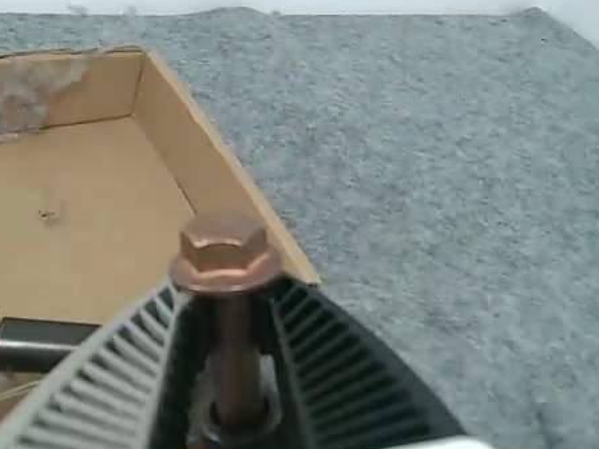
(1) Find the distance between the copper bolt at (x=225, y=254) and the camera. Round it.
Solution: 12 cm.
(2) Estimate the extra distance from the camera to the spot at pixel (x=153, y=23) compared with the spot at pixel (x=465, y=274). Round it.
Solution: 13 cm.
(3) What is the depth value of the spot at pixel (x=312, y=68)? Round it.
Solution: 48 cm.
(4) how far is it the copper bolt at (x=225, y=254) to the box at (x=193, y=144)
Round it.
Solution: 23 cm.
